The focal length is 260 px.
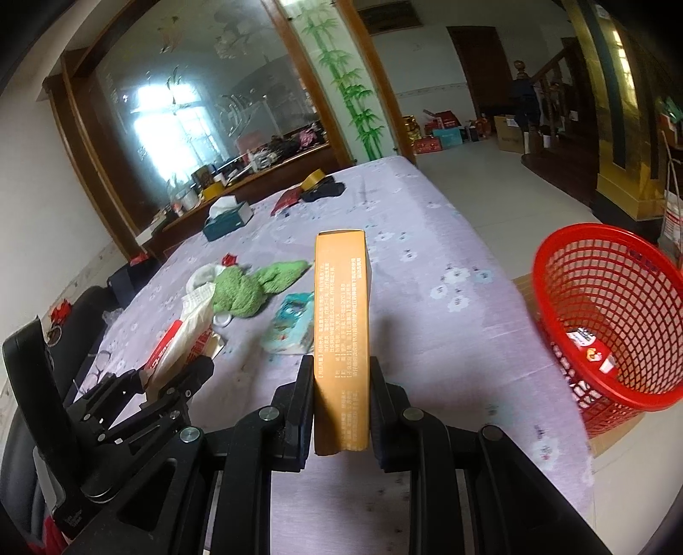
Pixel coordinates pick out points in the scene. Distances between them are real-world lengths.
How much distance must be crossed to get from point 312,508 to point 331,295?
5.46 inches

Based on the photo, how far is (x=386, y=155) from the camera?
104.7 centimetres

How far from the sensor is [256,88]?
33.28 inches

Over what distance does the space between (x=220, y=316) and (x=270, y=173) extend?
2.669 ft

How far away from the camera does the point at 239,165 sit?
1040 mm

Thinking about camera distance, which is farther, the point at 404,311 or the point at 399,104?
the point at 399,104

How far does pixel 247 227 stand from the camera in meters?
0.680

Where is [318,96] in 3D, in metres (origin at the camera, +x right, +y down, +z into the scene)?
(-0.069, -0.757, 0.786)

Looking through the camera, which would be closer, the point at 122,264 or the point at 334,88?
the point at 334,88

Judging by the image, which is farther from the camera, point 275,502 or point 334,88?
point 334,88

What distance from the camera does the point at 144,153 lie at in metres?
1.062

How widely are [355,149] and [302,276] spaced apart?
36.76 inches

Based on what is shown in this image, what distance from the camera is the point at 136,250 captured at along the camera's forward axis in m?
1.352

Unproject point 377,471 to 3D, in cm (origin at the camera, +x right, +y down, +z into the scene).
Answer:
(2.6, 11.0, 13.6)

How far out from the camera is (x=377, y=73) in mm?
703

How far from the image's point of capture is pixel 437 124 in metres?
3.279

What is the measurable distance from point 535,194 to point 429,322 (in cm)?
233.8

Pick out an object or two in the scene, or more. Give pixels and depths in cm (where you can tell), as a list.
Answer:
- small wrapper [591, 350]
- teal wrapper [290, 324]: 25.8 cm
- red mesh basket [611, 316]
- tall orange box [341, 316]: 11.0 cm
